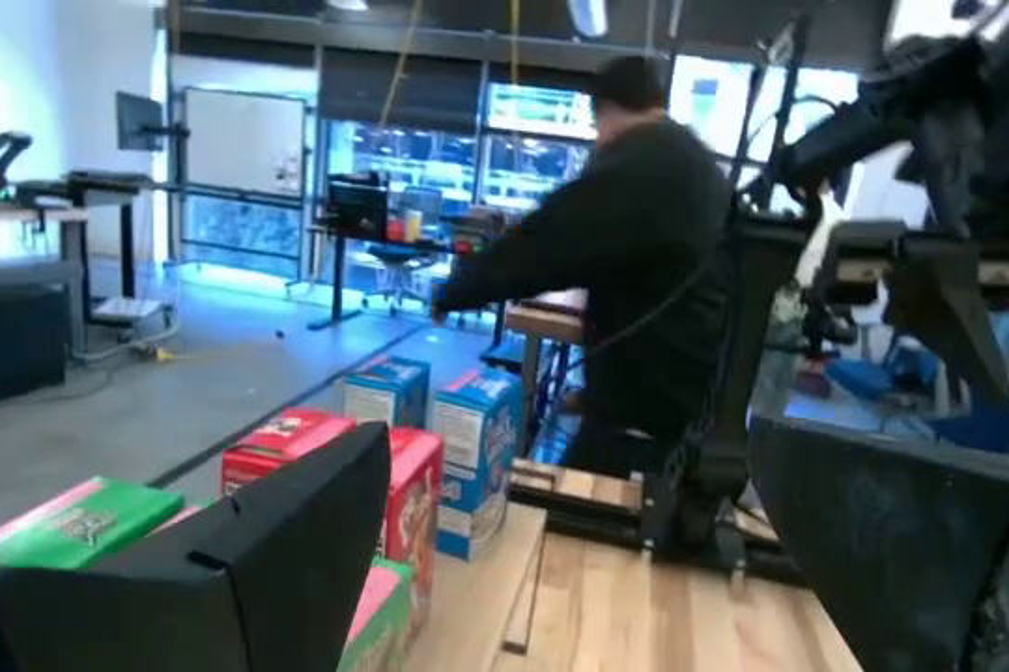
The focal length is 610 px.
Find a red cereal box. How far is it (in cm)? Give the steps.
Pixel: (301, 430)
Edge pixels: (223, 470), (329, 415)
Span in the image = √((329 - 223)² + (470 - 415)²) = 119 px
Real span ≈ 6.7 cm
Distance from the camera = focal length × real span / span in the image = 610 × 6.7 / 119 = 34.3 cm
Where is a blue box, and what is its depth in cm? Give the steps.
Pixel: (479, 402)
Edge pixels: (477, 370), (477, 553)
Span in the image = 553 - 370 = 183 px
Real span ≈ 13.7 cm
Distance from the camera = focal length × real span / span in the image = 610 × 13.7 / 183 = 45.7 cm
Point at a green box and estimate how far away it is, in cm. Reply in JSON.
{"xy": [391, 588], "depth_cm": 28.8}
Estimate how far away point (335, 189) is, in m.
4.267
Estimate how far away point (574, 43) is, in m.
4.201
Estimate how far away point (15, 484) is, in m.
1.998
